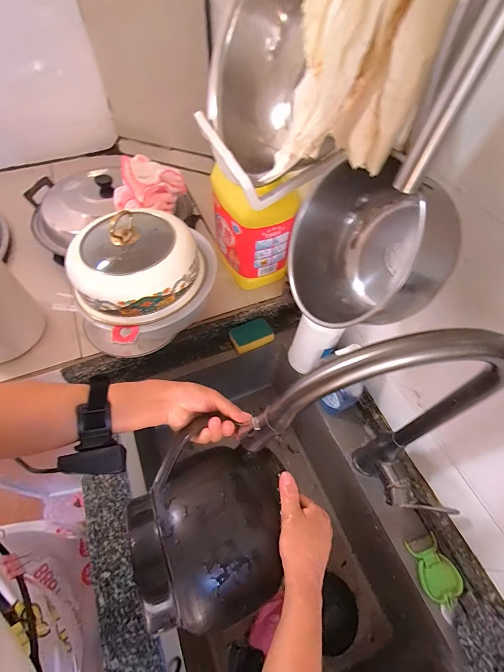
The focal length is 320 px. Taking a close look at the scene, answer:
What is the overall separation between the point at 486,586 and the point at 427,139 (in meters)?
0.610

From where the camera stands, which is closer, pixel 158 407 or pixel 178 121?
pixel 158 407

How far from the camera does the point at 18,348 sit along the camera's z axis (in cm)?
63.5

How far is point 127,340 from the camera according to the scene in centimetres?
52.8

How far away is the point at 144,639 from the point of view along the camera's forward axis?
1.479 ft

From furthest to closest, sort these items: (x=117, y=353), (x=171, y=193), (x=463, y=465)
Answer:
(x=171, y=193), (x=117, y=353), (x=463, y=465)

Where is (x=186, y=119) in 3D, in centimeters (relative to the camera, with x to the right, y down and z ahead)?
(-21.5, -71.1, 103.6)

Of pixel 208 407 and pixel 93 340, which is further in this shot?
pixel 93 340

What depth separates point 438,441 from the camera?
481mm

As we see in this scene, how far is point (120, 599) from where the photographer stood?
47.3cm

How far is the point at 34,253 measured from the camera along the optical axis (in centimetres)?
80.7

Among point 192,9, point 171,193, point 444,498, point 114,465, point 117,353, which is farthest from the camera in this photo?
point 192,9

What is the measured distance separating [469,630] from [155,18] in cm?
152.1

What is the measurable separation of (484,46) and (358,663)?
844 mm

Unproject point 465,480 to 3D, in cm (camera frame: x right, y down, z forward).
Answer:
(30.7, 20.8, 45.4)

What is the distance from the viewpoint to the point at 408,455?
0.549 meters

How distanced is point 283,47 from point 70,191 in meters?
0.599

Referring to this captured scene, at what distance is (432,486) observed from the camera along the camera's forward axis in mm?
524

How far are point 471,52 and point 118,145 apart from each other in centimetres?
114.8

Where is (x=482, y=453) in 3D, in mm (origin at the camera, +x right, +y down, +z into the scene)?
(299, 152, 409)

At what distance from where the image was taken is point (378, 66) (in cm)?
23.1

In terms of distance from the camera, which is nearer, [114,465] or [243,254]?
[114,465]

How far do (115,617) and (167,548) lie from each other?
244 mm
